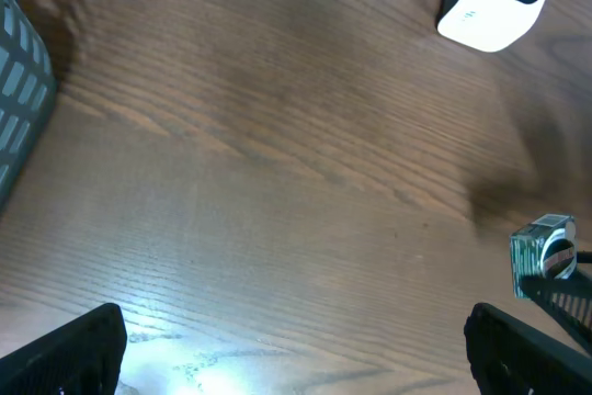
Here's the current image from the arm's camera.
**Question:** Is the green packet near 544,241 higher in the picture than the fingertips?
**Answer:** Yes

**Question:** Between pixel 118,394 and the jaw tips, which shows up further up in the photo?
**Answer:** The jaw tips

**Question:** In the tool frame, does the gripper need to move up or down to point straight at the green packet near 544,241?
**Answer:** Down

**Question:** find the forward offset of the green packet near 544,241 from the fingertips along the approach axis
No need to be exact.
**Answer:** 7 in

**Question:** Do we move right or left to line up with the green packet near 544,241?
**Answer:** Right

